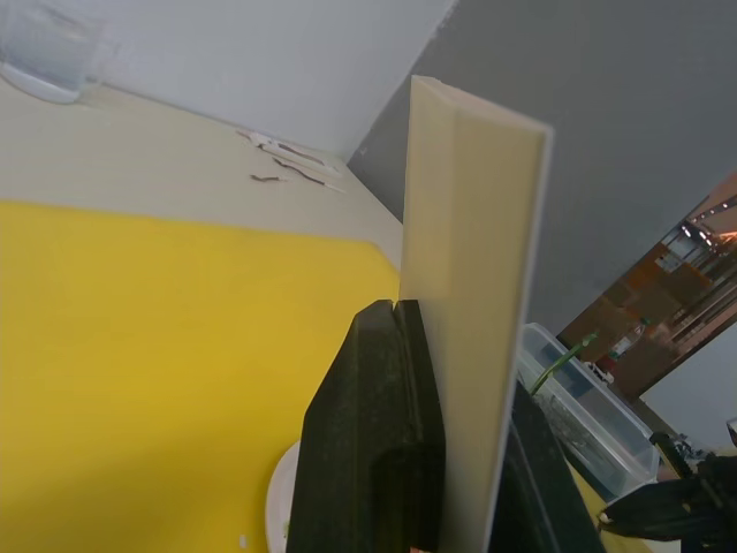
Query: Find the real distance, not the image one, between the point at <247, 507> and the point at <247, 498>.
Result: ~0.5 centimeters
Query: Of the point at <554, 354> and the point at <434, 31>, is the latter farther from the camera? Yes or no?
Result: Yes
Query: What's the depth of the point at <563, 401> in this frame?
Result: ~48.8 centimeters
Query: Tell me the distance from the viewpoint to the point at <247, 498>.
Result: ~22.8 centimeters
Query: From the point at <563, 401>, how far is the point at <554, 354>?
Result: ~16.7 centimeters
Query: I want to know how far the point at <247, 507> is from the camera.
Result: ~22.4 centimeters
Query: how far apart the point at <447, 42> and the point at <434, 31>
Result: ~3.6 centimeters
